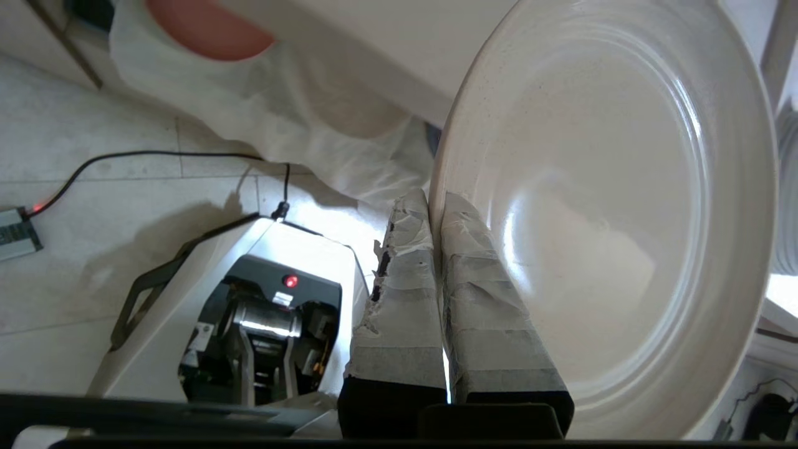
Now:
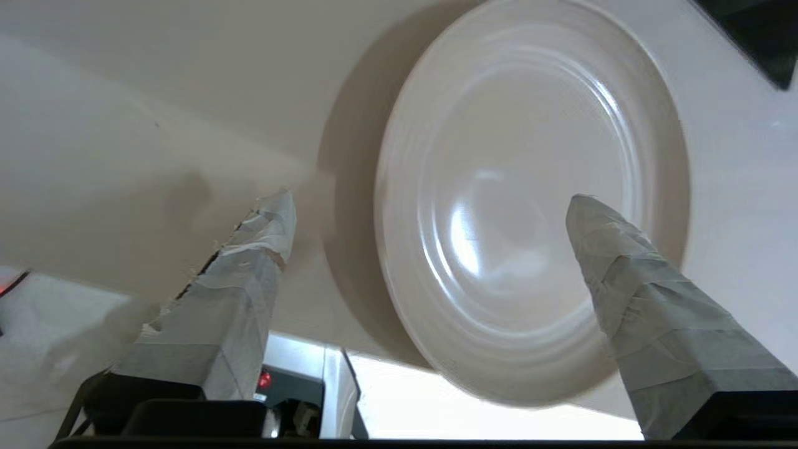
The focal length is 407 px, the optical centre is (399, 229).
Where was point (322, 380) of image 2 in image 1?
[339, 285]
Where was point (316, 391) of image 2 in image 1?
[334, 295]
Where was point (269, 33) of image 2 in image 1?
out of view
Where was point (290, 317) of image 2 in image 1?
[444, 78]
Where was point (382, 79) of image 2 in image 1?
out of view
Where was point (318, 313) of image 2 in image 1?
[456, 80]
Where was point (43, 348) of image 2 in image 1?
[80, 262]
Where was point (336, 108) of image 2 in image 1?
out of view
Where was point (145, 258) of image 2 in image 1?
[383, 26]
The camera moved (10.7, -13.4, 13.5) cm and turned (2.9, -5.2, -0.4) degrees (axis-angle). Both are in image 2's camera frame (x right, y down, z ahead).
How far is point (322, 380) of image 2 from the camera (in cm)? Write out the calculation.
Same point in image 1: (339, 285)
Lens distortion: small
With the camera's turn undone = (339, 285) rotated by (-2.9, 5.2, 0.4) degrees = (376, 305)
Disparity in y = 305 − 380 = -75 px
Pixels from centre = 305 − 229 = 76 px
Depth = (focal length × move down − pixels from centre × move ahead) / disparity = (407 × (-13.4) − 76 × 13.5) / (-75) = (-5453.8 − 1026) / (-75) = -6479.8 / (-75) = 86.4 cm
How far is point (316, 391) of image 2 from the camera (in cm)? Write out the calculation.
Same point in image 1: (334, 295)
Lens distortion: small
With the camera's turn undone = (334, 295) rotated by (-2.9, 5.2, 0.4) degrees = (370, 315)
Disparity in y = 315 − 391 = -76 px
Pixels from centre = 315 − 229 = 86 px
Depth = (focal length × move down − pixels from centre × move ahead) / disparity = (407 × (-13.4) − 86 × 13.5) / (-76) = (-5453.8 − 1161) / (-76) = -6614.8 / (-76) = 87.0 cm
